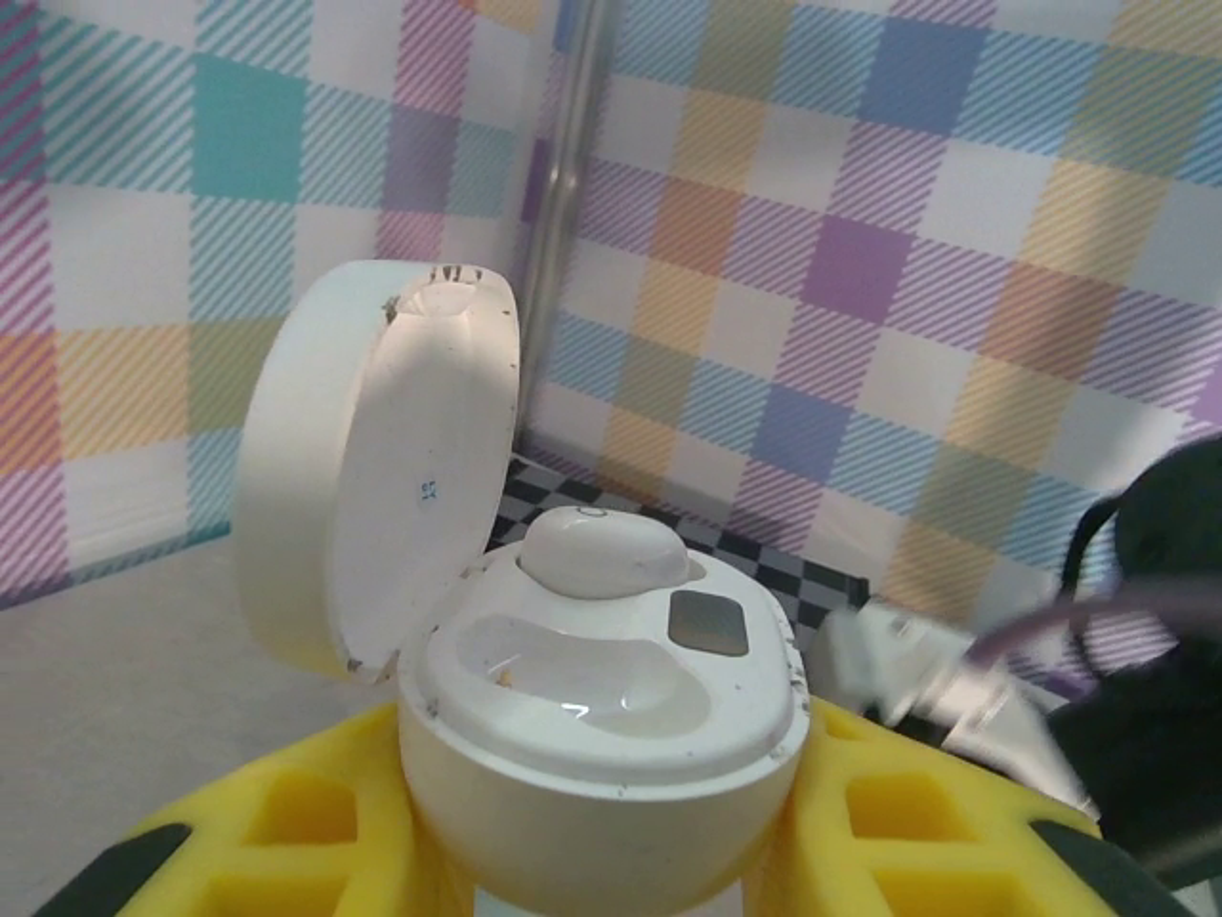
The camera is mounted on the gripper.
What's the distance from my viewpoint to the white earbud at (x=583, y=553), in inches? 3.1 in
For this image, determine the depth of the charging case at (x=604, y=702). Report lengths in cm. 6.1 cm
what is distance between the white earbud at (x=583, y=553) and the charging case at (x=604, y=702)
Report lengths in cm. 2.0 cm
